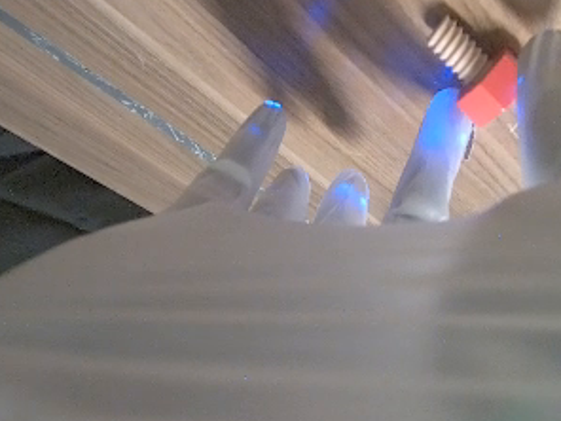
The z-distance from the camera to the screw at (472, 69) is 138 mm.
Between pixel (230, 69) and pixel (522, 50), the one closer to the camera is pixel (522, 50).
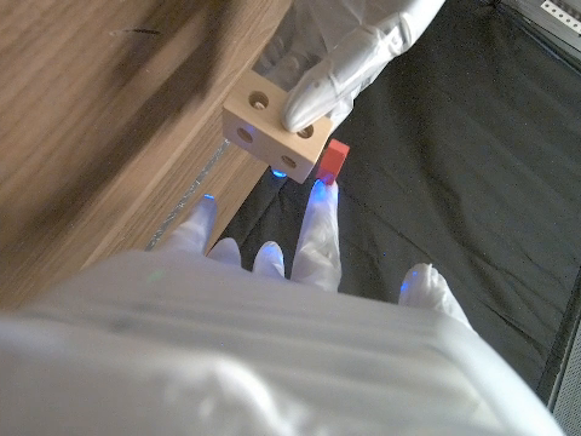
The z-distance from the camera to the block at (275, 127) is 152 mm.
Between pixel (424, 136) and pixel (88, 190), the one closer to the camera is pixel (88, 190).
